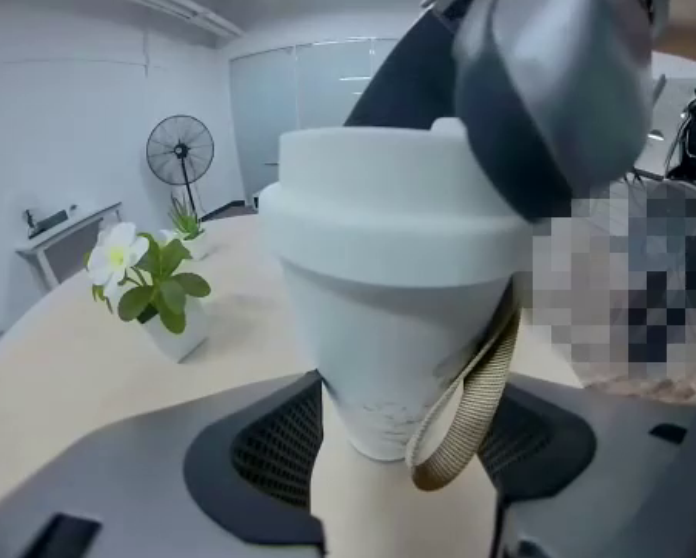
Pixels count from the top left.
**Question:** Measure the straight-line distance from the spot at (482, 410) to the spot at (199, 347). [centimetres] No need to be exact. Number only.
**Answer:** 29

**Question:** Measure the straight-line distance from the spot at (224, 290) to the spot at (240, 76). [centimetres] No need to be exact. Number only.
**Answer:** 404

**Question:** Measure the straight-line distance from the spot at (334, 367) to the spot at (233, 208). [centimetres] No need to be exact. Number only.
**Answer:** 406

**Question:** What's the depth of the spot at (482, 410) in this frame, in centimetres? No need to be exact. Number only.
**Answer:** 6

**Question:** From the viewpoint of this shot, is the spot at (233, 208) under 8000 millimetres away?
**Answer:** yes

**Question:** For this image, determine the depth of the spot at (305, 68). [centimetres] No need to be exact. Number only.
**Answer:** 252

